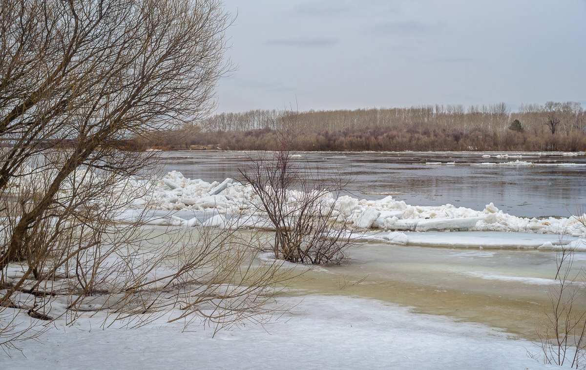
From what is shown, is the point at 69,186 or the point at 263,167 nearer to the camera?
the point at 69,186

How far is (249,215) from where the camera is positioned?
13484mm

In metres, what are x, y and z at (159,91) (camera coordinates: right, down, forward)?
(-1.92, -1.36, 7.35)

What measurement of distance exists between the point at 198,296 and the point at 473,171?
93.5ft

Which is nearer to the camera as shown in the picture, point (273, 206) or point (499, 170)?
point (273, 206)

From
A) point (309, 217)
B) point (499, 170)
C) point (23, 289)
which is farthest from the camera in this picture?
point (499, 170)

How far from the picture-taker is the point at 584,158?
45.4 meters

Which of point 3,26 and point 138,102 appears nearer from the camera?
point 3,26

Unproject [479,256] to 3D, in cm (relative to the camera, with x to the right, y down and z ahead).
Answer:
(332, 126, 904)

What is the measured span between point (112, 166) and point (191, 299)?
2.18 meters

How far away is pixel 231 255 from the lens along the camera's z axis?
684cm

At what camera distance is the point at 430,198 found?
17656mm

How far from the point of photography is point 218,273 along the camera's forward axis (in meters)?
5.54

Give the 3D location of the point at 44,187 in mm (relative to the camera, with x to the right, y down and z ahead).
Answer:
(-2987, 32, 6105)

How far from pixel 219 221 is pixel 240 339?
23.4 feet

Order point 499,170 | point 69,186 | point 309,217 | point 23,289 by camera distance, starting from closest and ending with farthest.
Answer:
1. point 23,289
2. point 69,186
3. point 309,217
4. point 499,170

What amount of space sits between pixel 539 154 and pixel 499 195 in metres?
42.4

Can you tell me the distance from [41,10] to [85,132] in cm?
168

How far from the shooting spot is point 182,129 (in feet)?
26.1

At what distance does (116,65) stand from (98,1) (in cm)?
93

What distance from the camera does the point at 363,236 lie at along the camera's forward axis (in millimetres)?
10070

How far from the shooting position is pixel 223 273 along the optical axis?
677 cm

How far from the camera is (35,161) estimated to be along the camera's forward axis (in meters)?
6.60
